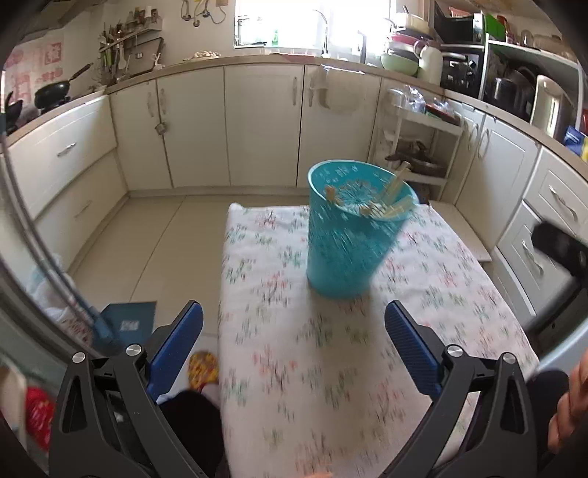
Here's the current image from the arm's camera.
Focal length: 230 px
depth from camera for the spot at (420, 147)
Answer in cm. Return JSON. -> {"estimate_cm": 90.1}
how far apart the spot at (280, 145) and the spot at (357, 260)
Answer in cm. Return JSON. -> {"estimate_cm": 96.9}
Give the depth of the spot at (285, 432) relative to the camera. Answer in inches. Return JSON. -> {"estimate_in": 6.8}
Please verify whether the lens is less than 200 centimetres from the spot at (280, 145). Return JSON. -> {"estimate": true}
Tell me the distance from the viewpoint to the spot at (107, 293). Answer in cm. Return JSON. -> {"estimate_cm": 71.4}
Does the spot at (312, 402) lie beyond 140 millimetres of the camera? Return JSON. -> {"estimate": true}
